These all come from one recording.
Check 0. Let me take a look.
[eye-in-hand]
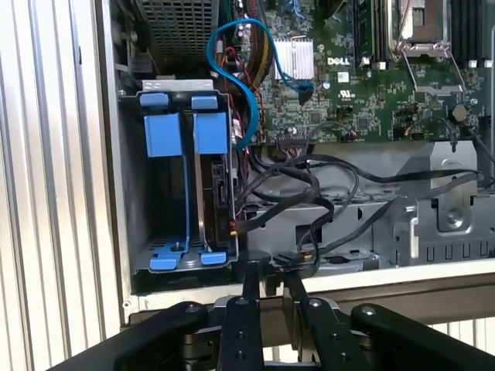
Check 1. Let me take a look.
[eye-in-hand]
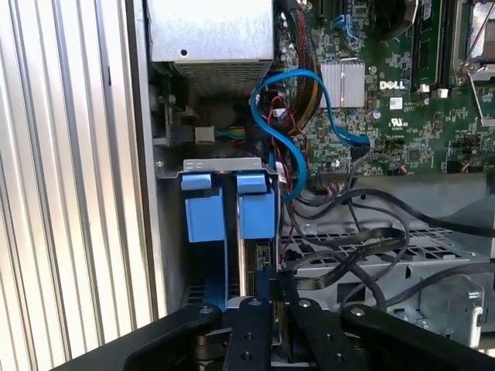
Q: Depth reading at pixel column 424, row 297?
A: 9.9 in
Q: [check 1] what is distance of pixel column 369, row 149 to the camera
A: 12.5 in
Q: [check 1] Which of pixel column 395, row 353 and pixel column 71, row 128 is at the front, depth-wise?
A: pixel column 395, row 353
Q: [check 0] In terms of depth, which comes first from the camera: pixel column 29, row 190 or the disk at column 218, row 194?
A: the disk at column 218, row 194
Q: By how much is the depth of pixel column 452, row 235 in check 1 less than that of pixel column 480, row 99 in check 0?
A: 3.3 in
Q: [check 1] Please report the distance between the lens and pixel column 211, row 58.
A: 6.1 in
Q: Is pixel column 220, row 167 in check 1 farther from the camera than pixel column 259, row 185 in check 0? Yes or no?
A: no
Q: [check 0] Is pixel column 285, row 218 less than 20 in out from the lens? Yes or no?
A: yes
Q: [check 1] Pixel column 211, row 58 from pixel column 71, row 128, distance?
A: 8.6 in
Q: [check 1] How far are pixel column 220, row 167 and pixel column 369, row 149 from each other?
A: 8.0 in
